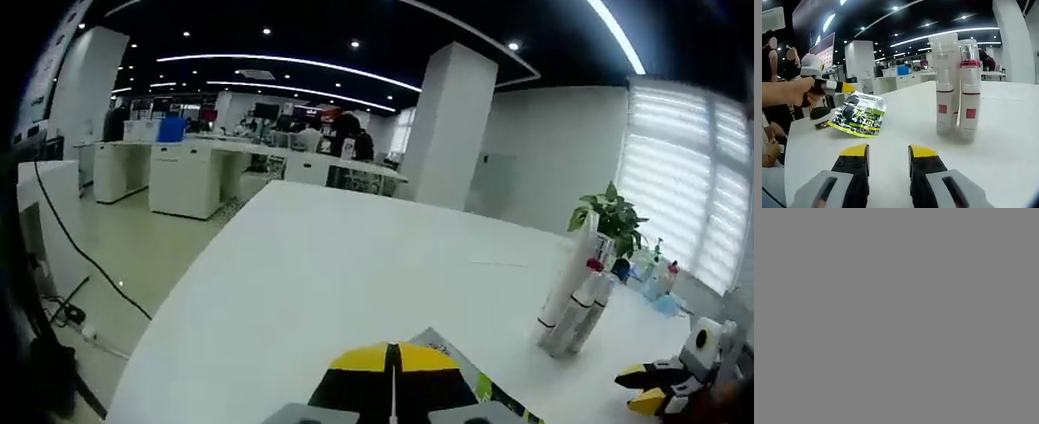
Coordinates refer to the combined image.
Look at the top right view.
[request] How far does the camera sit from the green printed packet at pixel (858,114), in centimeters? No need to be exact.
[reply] 24 centimeters
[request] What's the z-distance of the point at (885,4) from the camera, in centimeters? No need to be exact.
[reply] 219 centimeters
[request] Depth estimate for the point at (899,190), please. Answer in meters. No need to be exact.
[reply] 0.11 meters
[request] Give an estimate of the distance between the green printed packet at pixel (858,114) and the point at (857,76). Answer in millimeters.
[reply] 4555 millimeters
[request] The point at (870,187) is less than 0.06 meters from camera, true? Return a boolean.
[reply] false
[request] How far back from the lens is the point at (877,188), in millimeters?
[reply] 110 millimeters
